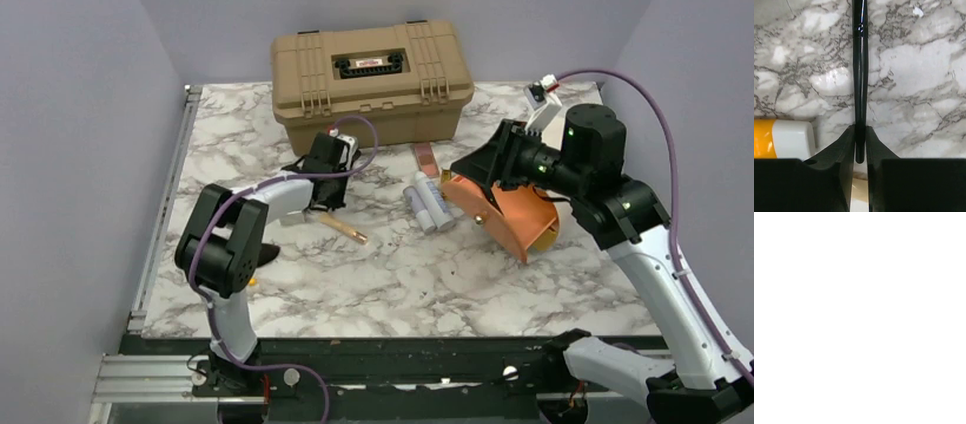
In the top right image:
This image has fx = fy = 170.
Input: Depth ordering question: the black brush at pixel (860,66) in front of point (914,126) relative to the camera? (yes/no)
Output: Yes.
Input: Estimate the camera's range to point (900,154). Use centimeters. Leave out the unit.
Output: 15.8
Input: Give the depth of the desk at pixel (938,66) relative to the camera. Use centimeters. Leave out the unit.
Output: 13.8
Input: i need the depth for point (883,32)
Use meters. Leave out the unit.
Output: 0.134
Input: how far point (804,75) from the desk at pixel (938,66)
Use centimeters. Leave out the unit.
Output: 10.9
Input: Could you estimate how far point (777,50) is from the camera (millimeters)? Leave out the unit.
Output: 140
